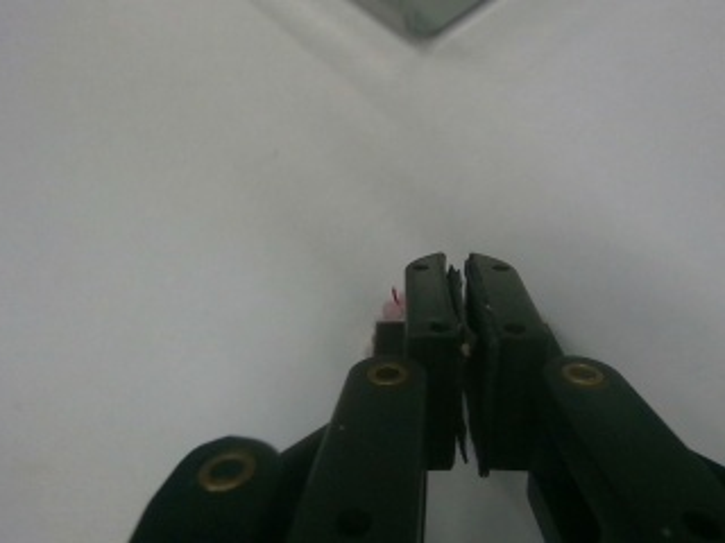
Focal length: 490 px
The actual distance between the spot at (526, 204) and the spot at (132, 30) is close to 14.7 cm.
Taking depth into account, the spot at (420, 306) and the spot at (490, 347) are 1.6 cm apart.
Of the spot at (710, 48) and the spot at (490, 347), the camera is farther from the spot at (710, 48).
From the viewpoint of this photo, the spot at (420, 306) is 8.5 cm away.
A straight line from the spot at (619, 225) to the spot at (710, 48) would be 7.9 cm long.
